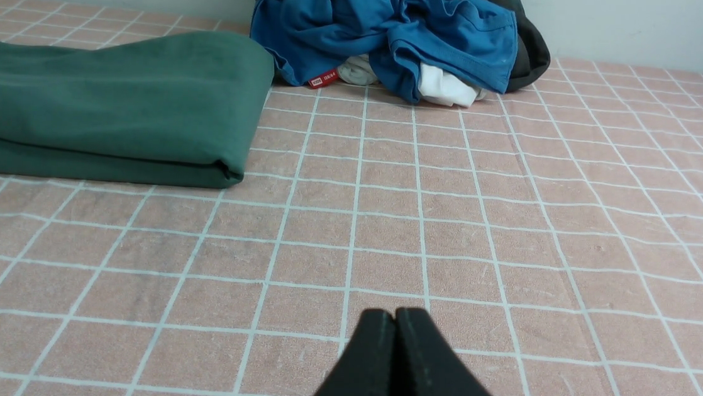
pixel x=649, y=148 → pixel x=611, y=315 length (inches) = 11
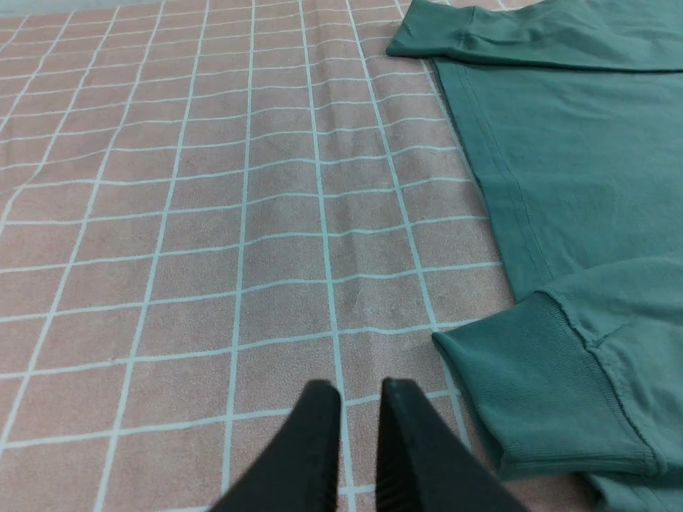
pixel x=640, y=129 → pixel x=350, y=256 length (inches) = 9
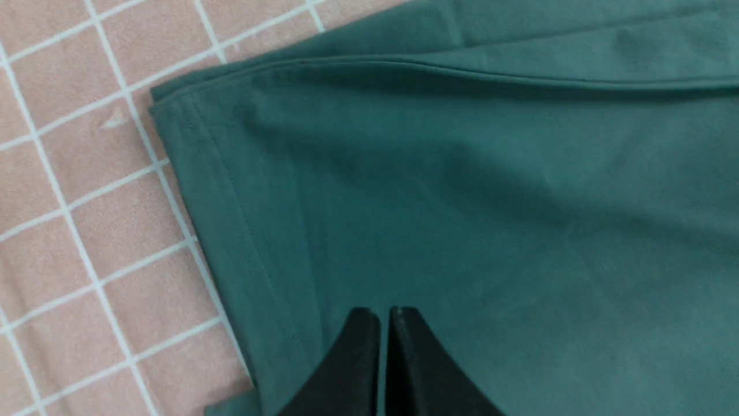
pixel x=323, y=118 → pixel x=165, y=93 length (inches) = 3
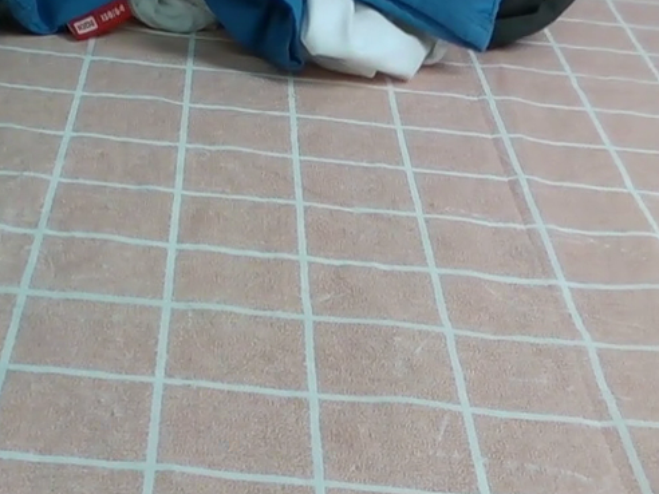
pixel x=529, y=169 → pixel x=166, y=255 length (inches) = 7
